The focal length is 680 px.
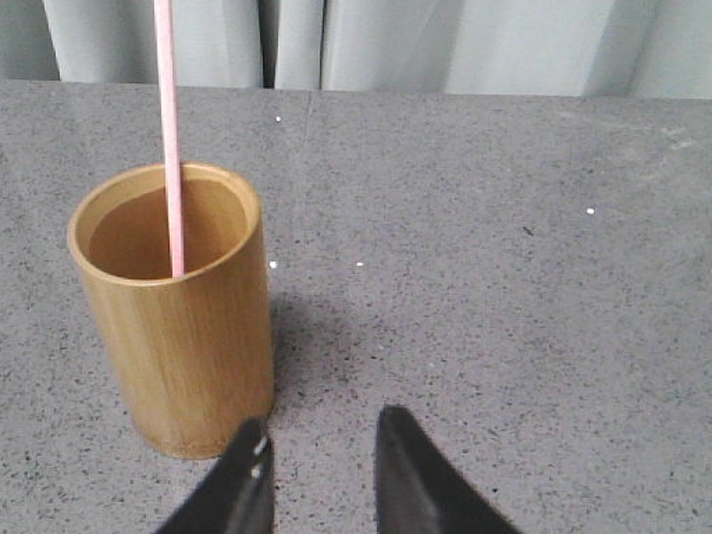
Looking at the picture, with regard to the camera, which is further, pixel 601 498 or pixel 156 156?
pixel 156 156

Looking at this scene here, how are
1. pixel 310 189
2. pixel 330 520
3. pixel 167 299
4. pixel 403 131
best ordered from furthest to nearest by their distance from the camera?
pixel 403 131
pixel 310 189
pixel 330 520
pixel 167 299

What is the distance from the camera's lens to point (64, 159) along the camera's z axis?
0.533 m

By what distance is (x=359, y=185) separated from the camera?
52.2 centimetres

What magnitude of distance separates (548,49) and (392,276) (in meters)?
0.290

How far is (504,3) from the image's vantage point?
0.606m

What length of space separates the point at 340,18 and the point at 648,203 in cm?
28.7

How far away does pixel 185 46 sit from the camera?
60.8 centimetres

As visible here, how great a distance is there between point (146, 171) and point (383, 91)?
1.210 ft

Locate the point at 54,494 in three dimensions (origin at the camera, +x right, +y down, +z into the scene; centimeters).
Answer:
(-14.7, 11.1, 32.9)

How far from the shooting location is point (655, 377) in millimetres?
398

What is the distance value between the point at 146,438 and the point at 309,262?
164 mm

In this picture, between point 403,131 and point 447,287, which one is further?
point 403,131

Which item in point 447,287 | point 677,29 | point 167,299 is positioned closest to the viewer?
point 167,299

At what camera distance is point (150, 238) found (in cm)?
32.9

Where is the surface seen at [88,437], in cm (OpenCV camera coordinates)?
(-14.0, 8.9, 35.2)

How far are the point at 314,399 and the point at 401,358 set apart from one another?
2.31 inches

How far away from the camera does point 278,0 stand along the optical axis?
0.583 m

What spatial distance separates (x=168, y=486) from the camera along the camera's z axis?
334 mm

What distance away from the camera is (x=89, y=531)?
316 mm

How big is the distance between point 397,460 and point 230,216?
24.1 centimetres

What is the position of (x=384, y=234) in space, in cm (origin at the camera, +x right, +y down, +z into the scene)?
(2.0, -2.3, 48.2)

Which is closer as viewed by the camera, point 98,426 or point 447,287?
point 98,426
